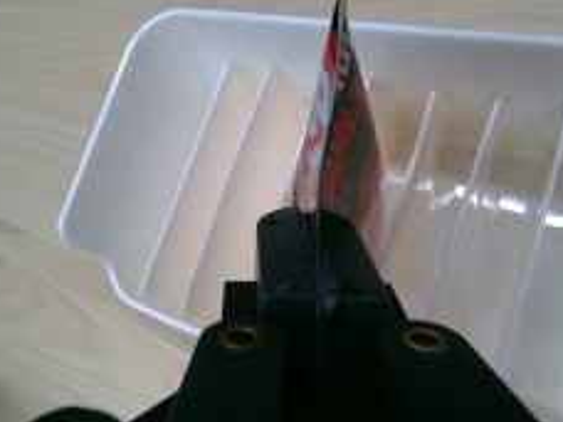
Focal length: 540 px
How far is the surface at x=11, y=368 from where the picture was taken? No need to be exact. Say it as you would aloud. three hundred fifty-two millimetres
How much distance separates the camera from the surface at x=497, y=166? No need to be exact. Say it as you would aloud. two hundred seventy millimetres
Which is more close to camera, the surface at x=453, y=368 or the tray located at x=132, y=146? the surface at x=453, y=368
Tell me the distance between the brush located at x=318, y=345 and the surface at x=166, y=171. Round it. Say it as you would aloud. not in frame
